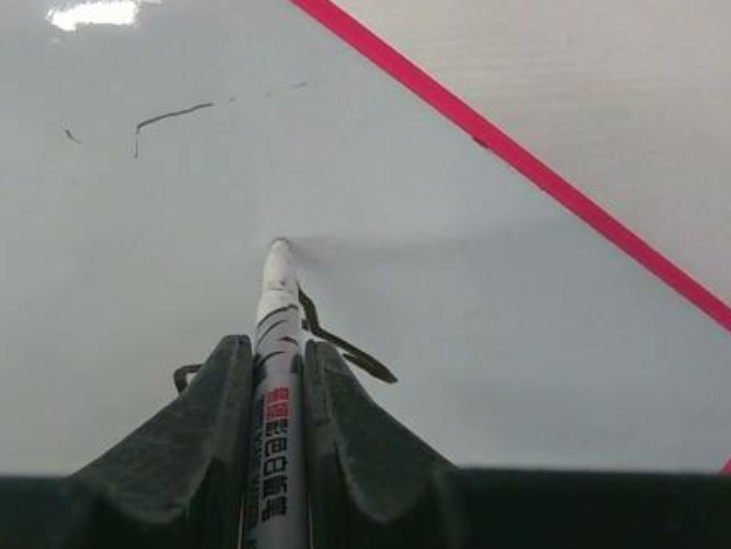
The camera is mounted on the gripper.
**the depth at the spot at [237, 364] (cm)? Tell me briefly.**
12.2 cm from the camera.

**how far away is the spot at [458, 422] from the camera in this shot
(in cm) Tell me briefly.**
I'd estimate 21.8 cm.

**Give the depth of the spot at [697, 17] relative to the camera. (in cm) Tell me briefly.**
That's 29.8 cm.

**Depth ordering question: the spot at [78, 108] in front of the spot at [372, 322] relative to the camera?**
yes

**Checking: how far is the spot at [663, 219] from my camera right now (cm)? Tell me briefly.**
Roughly 29.1 cm.

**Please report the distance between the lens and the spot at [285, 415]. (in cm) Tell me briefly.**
Roughly 11.2 cm from the viewpoint.

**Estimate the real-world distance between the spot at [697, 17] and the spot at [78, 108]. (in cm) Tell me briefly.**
Close to 24.8 cm.

